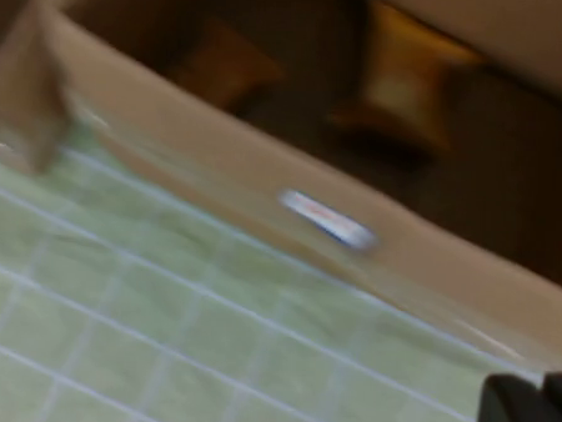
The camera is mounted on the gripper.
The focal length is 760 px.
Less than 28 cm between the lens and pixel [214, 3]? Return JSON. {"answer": false}
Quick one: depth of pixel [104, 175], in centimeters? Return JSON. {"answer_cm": 45.8}
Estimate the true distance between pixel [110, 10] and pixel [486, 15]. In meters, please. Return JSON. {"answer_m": 0.226}
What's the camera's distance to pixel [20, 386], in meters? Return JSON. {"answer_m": 0.427}
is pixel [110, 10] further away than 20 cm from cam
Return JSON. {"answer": true}
